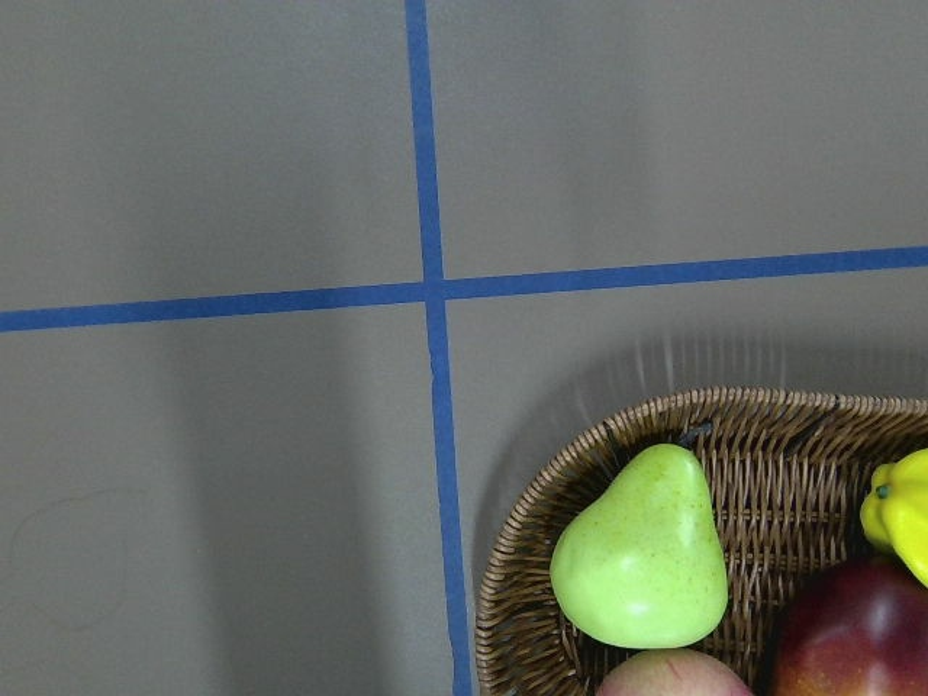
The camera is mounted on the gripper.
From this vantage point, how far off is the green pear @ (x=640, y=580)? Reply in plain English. The camera is 27.4 cm from the green pear @ (x=640, y=580).
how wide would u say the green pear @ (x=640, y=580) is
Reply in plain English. 7.4 cm, roughly.
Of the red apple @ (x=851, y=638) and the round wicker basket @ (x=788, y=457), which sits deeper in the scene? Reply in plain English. My answer is the round wicker basket.
